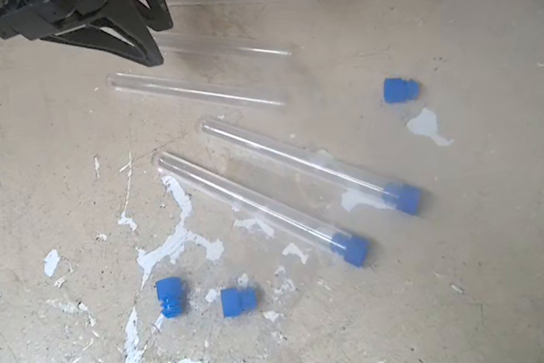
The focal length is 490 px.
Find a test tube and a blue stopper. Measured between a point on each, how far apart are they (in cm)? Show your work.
Test tube: at (309, 227), depth ≈ 31.8 cm
Blue stopper: at (402, 89), depth ≈ 34.0 cm
Gap in the image plane ≈ 10.8 cm
Depth gap = 34.0 - 31.8 = 2.2 cm
Total distance = √(gap in the image plane² + depth gap²) = √(10.8² + 2.2²) = 11.0 cm
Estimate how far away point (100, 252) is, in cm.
34.4
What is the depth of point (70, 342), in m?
0.319
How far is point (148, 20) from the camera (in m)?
0.344
